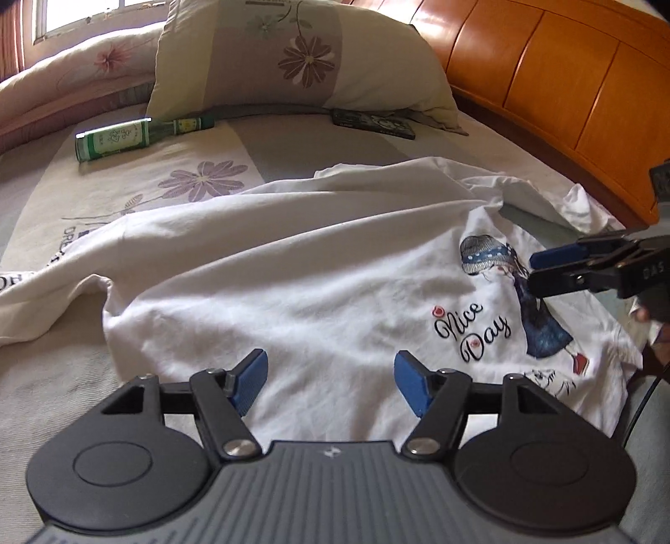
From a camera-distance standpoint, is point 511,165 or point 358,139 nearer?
point 358,139

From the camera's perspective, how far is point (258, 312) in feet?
0.705

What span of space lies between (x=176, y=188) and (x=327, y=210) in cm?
19.1

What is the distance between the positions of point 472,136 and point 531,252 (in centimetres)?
44.4

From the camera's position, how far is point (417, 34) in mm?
571

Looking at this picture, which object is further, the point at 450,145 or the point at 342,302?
the point at 450,145

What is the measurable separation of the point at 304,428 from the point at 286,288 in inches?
4.25

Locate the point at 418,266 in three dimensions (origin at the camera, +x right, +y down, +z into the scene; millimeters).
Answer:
(75, -14, 265)

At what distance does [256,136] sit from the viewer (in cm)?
43.8

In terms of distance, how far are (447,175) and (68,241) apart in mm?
442

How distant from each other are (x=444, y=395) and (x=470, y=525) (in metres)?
0.050

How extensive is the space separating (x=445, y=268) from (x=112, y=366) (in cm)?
28.1

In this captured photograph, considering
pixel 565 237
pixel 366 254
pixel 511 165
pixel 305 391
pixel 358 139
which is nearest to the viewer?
pixel 305 391

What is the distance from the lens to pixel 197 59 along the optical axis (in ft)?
1.307

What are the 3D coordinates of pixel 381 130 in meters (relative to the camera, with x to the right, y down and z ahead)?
(0.091, -0.282, 0.526)

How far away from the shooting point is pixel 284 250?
0.251m

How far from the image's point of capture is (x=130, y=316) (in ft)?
0.595

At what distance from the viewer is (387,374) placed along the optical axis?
19.5cm

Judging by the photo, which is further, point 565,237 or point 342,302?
point 565,237

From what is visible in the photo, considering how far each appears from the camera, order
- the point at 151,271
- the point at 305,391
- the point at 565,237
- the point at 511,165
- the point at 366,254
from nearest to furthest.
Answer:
the point at 305,391 → the point at 151,271 → the point at 366,254 → the point at 565,237 → the point at 511,165

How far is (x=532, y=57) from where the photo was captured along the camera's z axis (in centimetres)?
56.8

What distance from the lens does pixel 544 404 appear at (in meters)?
0.073

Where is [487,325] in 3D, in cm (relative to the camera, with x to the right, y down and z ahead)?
(12.9, 3.6, 23.5)
